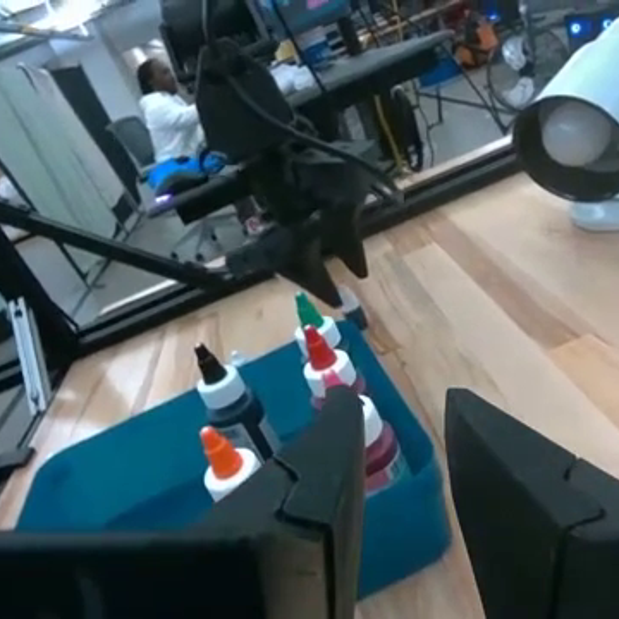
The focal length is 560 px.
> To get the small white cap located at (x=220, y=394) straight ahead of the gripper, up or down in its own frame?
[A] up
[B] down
B
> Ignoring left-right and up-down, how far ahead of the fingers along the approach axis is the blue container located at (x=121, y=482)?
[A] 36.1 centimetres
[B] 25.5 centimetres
B
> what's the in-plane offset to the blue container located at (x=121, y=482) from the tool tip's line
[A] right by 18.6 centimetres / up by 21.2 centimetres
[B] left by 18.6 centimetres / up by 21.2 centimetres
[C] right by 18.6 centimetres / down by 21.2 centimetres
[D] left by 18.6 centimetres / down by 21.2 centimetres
D
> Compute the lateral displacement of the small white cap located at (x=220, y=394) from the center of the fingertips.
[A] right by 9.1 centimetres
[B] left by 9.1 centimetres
B
